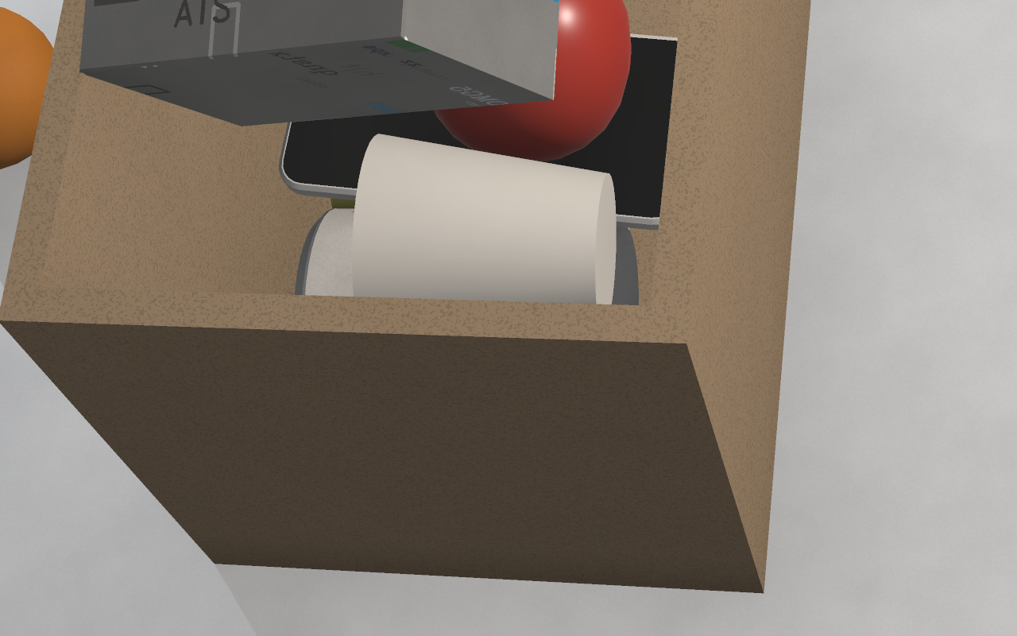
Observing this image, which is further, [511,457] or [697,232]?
[511,457]

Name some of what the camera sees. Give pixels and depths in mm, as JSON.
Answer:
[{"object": "cup", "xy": [480, 226], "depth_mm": 827}]

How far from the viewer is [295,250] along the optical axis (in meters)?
0.994

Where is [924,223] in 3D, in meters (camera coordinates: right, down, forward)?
(0.151, -0.034, 0.954)

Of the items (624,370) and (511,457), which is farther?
(511,457)

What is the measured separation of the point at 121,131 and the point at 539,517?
0.185 meters

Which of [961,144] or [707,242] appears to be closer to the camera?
[707,242]

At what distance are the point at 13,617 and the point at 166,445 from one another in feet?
0.510

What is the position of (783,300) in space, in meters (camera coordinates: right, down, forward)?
(0.099, -0.006, 0.941)

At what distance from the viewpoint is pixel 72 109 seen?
0.779 m

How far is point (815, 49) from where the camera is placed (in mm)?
991

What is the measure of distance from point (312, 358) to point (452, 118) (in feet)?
0.455

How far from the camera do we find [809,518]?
0.917 m

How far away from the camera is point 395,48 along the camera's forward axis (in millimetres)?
728

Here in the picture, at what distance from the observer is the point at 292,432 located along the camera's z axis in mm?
812

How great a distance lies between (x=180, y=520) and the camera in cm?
90.8

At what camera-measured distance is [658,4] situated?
100.9 centimetres

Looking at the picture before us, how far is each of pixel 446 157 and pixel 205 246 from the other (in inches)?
4.08
